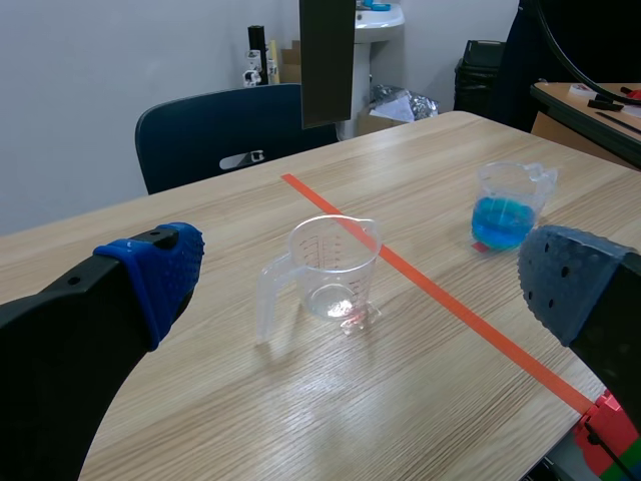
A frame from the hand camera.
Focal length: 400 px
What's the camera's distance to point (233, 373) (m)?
0.366

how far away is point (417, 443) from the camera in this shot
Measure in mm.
314

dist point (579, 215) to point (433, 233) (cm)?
23.8

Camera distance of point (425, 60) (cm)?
189.8

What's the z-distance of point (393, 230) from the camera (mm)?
554

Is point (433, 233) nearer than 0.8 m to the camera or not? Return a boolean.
true

